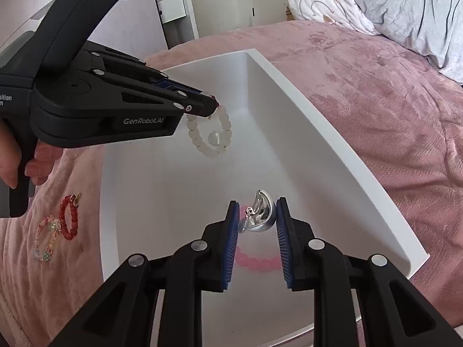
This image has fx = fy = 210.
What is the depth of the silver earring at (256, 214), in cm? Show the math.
Actual span ~ 1.8 cm
Edge pixels: (246, 208), (273, 225)
Span in the image = sqrt((273 - 246)**2 + (225 - 208)**2) = 32 px
Distance from the camera = focal length * actual span / span in the image = 210 * 1.8 / 32 = 11.8 cm
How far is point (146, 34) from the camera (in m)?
1.20
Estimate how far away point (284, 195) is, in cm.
22.6
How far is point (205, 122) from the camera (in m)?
0.18
